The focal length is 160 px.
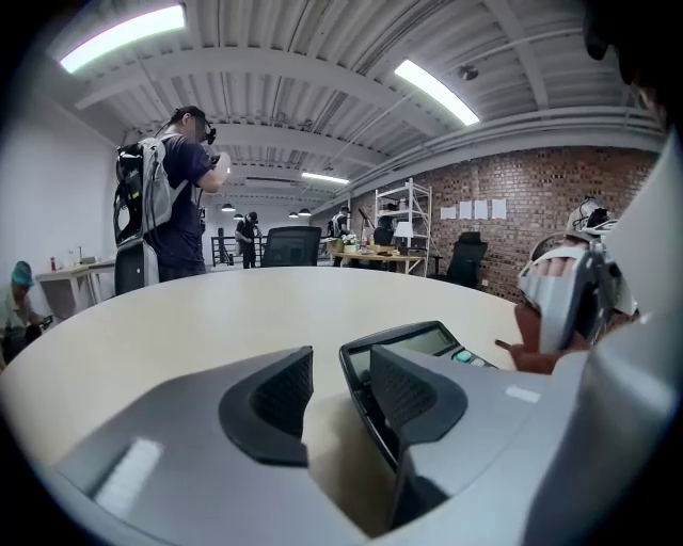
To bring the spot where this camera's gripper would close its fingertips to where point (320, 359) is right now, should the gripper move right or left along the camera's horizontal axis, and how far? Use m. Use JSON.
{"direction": "left", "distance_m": 0.030}

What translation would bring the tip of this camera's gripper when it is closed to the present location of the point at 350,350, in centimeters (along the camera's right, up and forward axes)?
(0.1, -1.4, 1.5)

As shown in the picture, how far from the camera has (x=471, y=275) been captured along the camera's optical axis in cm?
174.2

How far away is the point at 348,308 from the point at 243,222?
361.4 centimetres

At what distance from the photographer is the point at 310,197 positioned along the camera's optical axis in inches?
198.56

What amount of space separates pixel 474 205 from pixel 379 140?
7.510 ft

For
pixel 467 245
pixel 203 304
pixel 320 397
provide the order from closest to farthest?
pixel 320 397 → pixel 203 304 → pixel 467 245

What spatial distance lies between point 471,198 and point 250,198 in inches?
236.06

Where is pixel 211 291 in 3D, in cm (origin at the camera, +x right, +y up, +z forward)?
(-32.7, -5.6, 34.3)

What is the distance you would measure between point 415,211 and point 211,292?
3.030m

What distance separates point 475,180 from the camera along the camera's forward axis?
197.1cm

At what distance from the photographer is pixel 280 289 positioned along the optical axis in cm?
40.2

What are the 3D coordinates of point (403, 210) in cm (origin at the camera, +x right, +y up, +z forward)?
(113.7, 106.2, 266.1)

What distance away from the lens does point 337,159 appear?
11.410 feet

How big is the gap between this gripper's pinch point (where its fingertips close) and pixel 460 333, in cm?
20.9

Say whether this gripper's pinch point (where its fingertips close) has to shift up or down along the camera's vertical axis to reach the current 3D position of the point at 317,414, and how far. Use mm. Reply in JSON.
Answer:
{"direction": "down", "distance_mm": 58}

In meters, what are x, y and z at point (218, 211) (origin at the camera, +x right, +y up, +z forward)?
(-4.190, 2.005, 4.557)

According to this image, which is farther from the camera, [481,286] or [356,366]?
[481,286]

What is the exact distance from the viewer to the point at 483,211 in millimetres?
1944

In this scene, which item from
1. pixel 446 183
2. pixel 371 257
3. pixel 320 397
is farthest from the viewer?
pixel 446 183

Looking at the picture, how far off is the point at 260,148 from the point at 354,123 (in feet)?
7.383

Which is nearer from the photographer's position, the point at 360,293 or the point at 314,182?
the point at 360,293

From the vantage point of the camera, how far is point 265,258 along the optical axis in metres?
1.247

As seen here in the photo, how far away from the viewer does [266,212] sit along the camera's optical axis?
5034 millimetres

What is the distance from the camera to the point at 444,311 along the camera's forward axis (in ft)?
0.933

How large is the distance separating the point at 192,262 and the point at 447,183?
3568 mm

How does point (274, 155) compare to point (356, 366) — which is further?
point (274, 155)
